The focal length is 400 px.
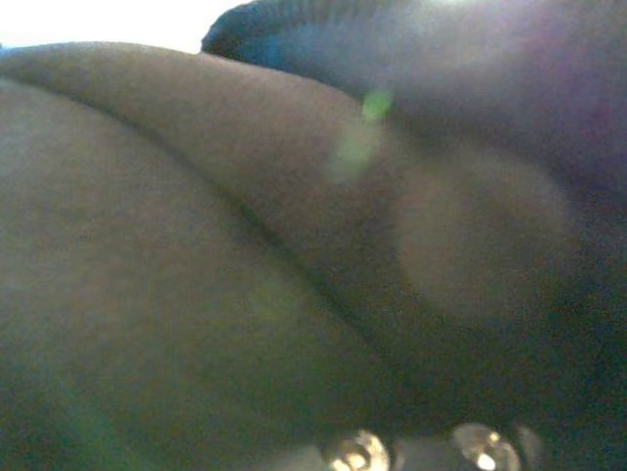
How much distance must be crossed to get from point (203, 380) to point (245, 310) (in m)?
0.010

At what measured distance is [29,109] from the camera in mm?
67

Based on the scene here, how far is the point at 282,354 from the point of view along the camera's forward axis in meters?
0.055

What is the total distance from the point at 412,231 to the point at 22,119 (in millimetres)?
67

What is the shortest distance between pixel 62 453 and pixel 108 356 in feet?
0.042

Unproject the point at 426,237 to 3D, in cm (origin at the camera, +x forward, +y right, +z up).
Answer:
(6.4, 1.8, -0.1)

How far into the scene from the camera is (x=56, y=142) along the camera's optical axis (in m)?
0.062

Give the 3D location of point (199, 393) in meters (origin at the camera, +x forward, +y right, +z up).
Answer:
(0.052, -0.015, -0.021)

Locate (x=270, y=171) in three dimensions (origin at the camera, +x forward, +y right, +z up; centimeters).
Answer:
(6.1, -0.7, 0.9)

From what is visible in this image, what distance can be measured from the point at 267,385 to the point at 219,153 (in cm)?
3.4

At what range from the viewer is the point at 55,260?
0.055 m

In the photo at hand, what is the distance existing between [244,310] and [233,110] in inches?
1.24

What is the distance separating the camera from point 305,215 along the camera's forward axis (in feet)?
0.197

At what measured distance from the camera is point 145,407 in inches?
1.99

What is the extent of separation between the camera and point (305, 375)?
0.055m

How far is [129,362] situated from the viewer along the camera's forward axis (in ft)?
0.167

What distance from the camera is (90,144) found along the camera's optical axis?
0.204ft

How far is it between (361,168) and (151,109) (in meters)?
0.035
